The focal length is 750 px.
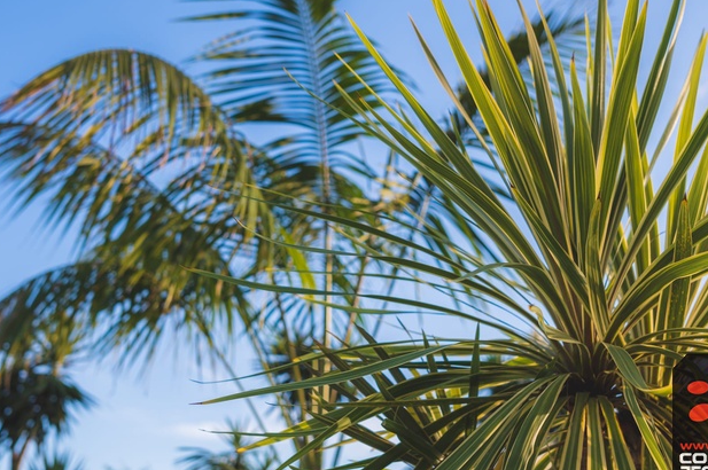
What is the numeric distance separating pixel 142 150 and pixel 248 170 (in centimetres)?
61

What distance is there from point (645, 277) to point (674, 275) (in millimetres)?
78

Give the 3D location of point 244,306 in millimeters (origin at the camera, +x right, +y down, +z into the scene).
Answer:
(-606, 398, 4207)

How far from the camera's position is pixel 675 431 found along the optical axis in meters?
1.60

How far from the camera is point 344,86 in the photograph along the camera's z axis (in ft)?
13.5

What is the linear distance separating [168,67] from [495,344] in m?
2.60

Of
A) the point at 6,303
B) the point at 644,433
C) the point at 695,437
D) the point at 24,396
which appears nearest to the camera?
the point at 644,433

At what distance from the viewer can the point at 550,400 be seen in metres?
1.53

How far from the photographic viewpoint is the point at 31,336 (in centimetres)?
496

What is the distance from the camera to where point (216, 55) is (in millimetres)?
3915

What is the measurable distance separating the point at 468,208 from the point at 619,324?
1.40 feet

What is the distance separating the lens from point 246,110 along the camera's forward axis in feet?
13.3

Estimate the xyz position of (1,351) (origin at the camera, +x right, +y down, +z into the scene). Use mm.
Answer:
(-2328, 769, 5028)

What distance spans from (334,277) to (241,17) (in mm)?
1476

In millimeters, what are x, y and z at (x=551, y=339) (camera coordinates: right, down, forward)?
(444, 236, 1693)

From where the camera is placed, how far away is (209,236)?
388 centimetres

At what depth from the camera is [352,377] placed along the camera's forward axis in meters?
1.52

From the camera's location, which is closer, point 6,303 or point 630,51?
point 630,51

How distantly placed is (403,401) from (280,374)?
6545 millimetres

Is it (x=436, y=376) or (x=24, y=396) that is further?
(x=24, y=396)

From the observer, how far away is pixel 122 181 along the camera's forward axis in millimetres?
4030

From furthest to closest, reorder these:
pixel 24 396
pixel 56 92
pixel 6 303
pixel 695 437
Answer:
1. pixel 24 396
2. pixel 6 303
3. pixel 56 92
4. pixel 695 437

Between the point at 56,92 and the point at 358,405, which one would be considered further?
the point at 56,92
